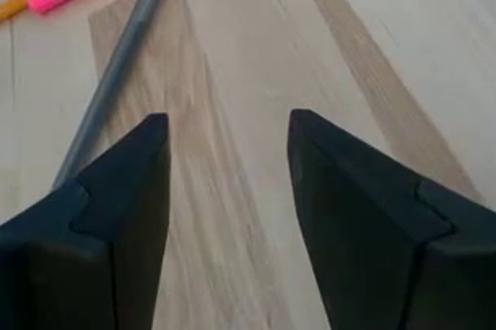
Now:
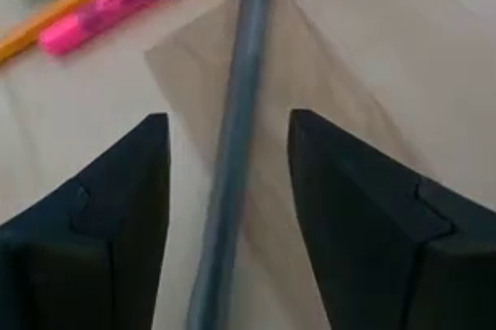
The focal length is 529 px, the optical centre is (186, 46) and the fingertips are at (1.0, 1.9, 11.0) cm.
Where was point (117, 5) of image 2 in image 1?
out of view
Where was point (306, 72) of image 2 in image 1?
[174, 36]
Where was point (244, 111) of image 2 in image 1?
[129, 59]
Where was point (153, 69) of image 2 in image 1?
[91, 28]
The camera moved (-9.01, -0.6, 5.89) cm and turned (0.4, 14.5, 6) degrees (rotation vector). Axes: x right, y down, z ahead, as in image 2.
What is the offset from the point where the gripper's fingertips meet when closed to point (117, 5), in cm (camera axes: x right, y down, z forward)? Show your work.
In image 1: out of view, so can't triangulate
Depth ~ 16.2 cm
Right of the camera = (x - centre x) * depth / focal length = (117 - 186) * 16.2 / 529 = -2.1 cm
Down from the camera = (y - centre y) * depth / focal length = (5 - 46) * 16.2 / 529 = -1.3 cm
From the fingertips = (right, down, depth) - fingertips = (-2.1, -1.3, 16.2) - (1.0, 1.9, 11.0) = (-3.1, -3.2, 5.2) cm
Would closing now pinch that exact spot? no
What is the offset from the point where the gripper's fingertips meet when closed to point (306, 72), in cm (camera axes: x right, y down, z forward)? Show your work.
In image 1: (174, 36)
Lens distortion: small
With the camera's turn undone = (174, 36) rotated by (-0.4, -14.5, -6) degrees = (36, 48)
Parallax in x = 36 - 306 = -270 px
Pixels from centre = 36 - 186 = -150 px
Depth = (focal length * move right - pixels from centre * move ahead) / parallax = (529 * (-9.01) - (-150) * 5.89) / (-270) = (-4766.29 - (-883.5)) / (-270) = -3882.79 / (-270) = 14.4 cm
Right of the camera = (x - centre x) * depth / focal length = (306 - 186) * 14.4 / 529 = 3.3 cm
Down from the camera = (y - centre y) * depth / focal length = (72 - 46) * 14.4 / 529 = 0.7 cm
From the fingertips = (right, down, depth) - fingertips = (3.3, 0.7, 14.4) - (1.0, 1.9, 11.0) = (2.3, -1.2, 3.4) cm
Would closing now pinch that exact spot? no
